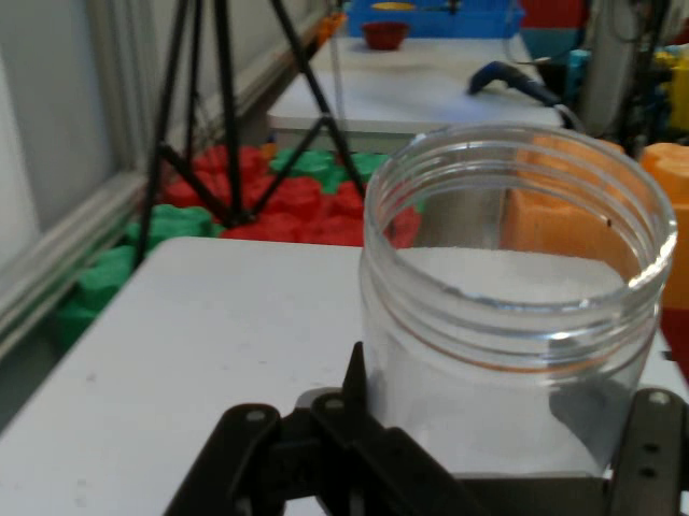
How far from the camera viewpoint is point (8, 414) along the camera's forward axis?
2.952 feet

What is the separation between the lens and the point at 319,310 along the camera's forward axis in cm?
72.2

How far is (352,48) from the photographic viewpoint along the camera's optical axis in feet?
6.244

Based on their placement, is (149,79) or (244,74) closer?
(149,79)

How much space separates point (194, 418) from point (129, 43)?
0.699 meters

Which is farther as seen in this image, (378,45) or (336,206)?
(378,45)

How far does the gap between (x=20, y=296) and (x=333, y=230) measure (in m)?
0.437

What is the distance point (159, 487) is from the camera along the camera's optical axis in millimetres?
508

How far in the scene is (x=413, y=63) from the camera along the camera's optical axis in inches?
68.03

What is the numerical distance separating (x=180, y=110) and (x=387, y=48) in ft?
2.690

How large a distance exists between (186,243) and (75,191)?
26.2 cm

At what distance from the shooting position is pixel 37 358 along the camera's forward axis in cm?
95.4

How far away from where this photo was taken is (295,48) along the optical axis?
91.7 cm

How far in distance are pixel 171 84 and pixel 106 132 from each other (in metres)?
0.312

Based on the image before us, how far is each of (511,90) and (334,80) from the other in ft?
1.377

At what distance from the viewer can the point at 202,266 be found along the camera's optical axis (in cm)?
80.6

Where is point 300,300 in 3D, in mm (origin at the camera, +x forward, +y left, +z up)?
(739, 50, -49)

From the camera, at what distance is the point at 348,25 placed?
6.799 feet

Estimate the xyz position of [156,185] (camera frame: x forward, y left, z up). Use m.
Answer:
(0.842, 0.242, 0.093)

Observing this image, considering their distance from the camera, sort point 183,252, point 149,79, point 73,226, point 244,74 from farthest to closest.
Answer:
point 244,74
point 149,79
point 73,226
point 183,252

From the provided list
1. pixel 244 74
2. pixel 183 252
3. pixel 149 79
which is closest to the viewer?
pixel 183 252

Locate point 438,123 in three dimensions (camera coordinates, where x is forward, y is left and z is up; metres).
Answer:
(1.301, -0.187, 0.269)

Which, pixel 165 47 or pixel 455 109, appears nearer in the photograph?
pixel 165 47
